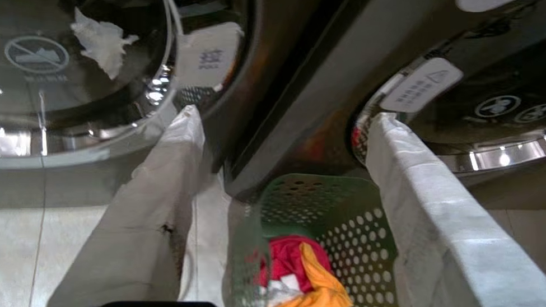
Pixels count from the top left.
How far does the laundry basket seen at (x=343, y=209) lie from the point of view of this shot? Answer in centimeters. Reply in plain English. The camera is separated from the laundry basket seen at (x=343, y=209) by 81.7 centimeters.
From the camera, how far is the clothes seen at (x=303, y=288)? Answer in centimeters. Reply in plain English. The clothes seen at (x=303, y=288) is at a depth of 76.1 centimeters.
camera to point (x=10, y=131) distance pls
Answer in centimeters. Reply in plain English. Along the camera's viewing axis, point (x=10, y=131) is 45.9 centimeters out.
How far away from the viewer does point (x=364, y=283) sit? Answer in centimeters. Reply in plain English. Looking through the camera, point (x=364, y=283) is about 73.0 centimeters away.
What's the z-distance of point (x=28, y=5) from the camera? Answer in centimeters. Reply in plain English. From where the picture was taken, point (x=28, y=5) is about 29.5 centimeters away.
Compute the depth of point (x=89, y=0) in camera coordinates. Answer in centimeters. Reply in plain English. In this image, the depth of point (x=89, y=0) is roughly 30.2 centimeters.
